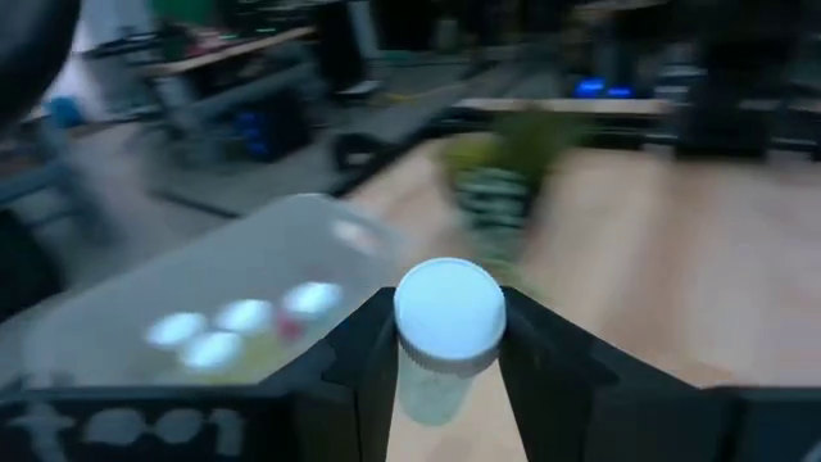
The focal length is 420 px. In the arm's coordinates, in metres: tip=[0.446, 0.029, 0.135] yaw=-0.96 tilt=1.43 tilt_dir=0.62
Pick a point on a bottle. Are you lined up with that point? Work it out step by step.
Bottle: pixel (448, 308)
Where the gripper would land if it went straight down: (452, 308)
Error right in the picture: about -0.001 m
Error up in the picture: about -0.012 m
Picture right, in the arm's axes = (cos(yaw), sin(yaw)) = (cos(-0.96), sin(-0.96)) = (0.574, -0.819)
Picture up, in the arm's axes = (-sin(yaw), cos(yaw)) = (0.819, 0.574)
Move = error right * picture right + error up * picture up = -0.001 * (0.574, -0.819) + (-0.012) * (0.819, 0.574) = (-0.010, -0.006) m
New position = tip + move = (0.446, 0.029) + (-0.010, -0.006) = (0.436, 0.023) m
Distance to move = sqrt((-0.010)^2 + (-0.006)^2) = 0.012 m
Lined up (within 0.02 m)? 0.012 < 0.02, so yes
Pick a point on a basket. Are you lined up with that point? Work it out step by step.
Basket: pixel (194, 322)
Where the gripper would land if it went straight down: (452, 308)
Error right in the picture: about -0.161 m
Error up in the picture: about 0.117 m (measured in the arm's xy plane; from this camera angle, the point appears below the landing spot)
Picture right, in the arm's axes = (cos(yaw), sin(yaw)) = (cos(-0.96), sin(-0.96)) = (0.574, -0.819)
Picture up, in the arm's axes = (-sin(yaw), cos(yaw)) = (0.819, 0.574)
Move = error right * picture right + error up * picture up = -0.161 * (0.574, -0.819) + 0.117 * (0.819, 0.574) = (0.003, 0.199) m
New position = tip + move = (0.446, 0.029) + (0.003, 0.199) = (0.449, 0.228) m
Distance to move = sqrt(0.003^2 + 0.199^2) = 0.199 m
Lined up (within 0.02 m)? 0.199 >= 0.02, so no
